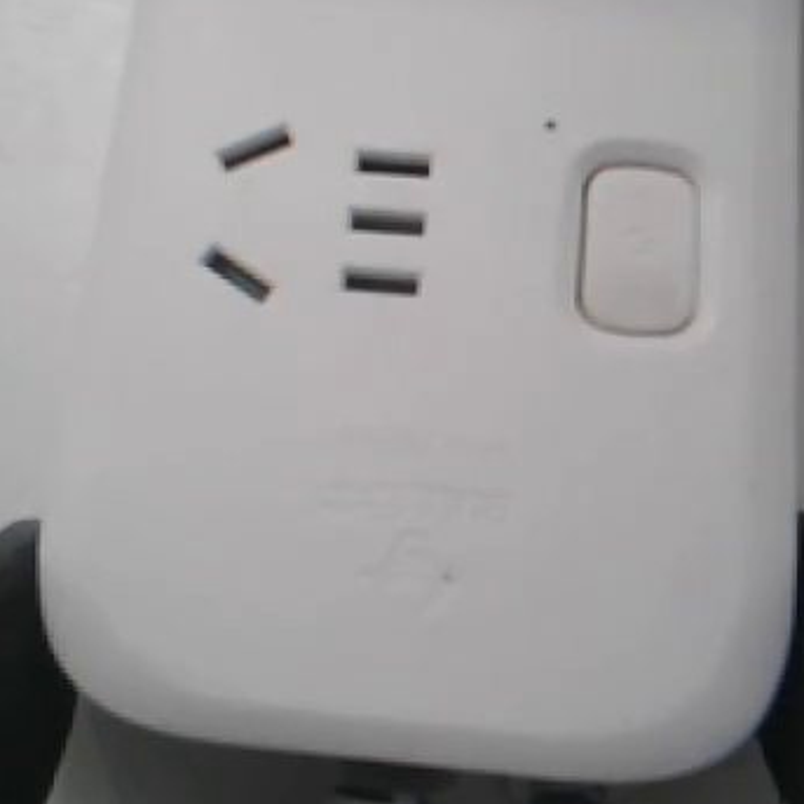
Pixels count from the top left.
[request] What do the fingertips have to move, sideways, up/down and forward/back, to reach the power strip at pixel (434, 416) in millimeters?
[reply] right 1 millimetre, up 26 millimetres, forward 1 millimetre
